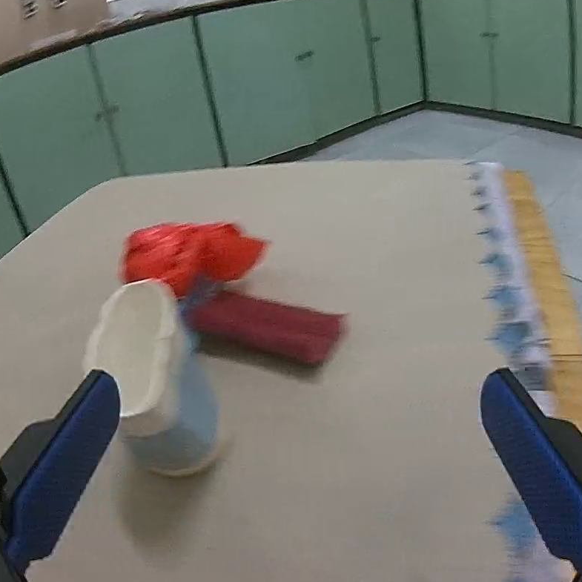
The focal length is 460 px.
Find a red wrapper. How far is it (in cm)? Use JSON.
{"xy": [188, 251], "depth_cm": 25.9}
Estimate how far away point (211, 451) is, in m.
0.199
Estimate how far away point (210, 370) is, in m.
0.258
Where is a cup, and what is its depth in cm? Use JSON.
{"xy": [159, 374], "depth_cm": 15.9}
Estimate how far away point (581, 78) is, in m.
1.704
